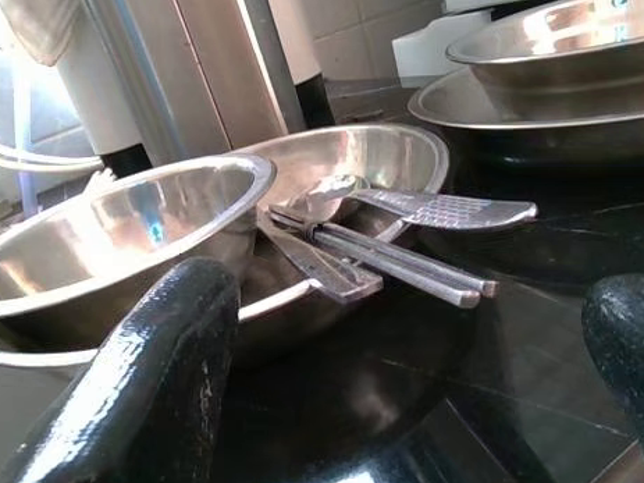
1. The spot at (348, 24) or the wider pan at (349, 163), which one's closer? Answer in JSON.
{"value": "wider pan at (349, 163)"}
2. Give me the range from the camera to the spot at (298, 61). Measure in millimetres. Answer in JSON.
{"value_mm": 477}
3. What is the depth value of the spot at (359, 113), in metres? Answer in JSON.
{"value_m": 0.449}
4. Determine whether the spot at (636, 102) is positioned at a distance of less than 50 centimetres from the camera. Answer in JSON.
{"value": true}
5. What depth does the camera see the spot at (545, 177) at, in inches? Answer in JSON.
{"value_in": 8.9}
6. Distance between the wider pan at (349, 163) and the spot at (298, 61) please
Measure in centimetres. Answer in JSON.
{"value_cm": 24.4}
